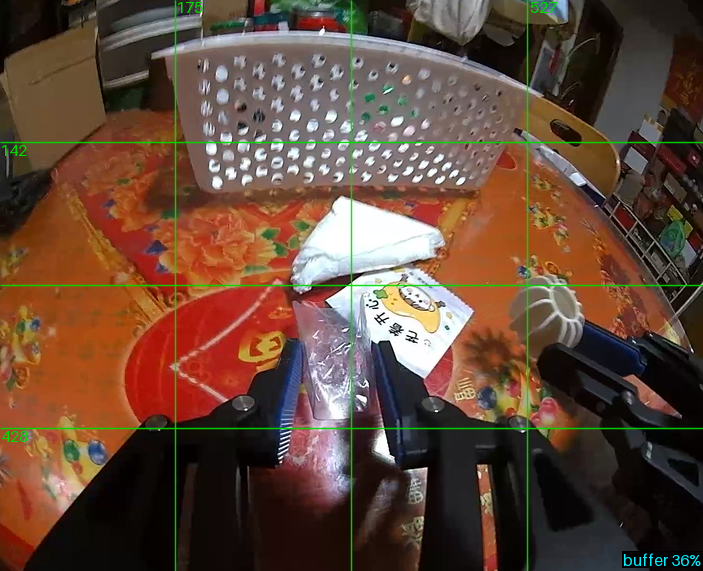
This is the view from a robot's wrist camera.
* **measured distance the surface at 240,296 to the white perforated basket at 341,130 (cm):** 13
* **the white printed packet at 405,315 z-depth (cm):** 16
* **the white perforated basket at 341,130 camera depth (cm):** 18
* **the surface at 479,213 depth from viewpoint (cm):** 25
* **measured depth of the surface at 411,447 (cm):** 7
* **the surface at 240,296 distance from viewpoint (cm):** 16
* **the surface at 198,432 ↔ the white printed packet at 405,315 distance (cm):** 12
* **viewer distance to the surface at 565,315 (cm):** 11
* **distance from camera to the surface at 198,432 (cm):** 6
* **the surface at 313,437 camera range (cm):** 12
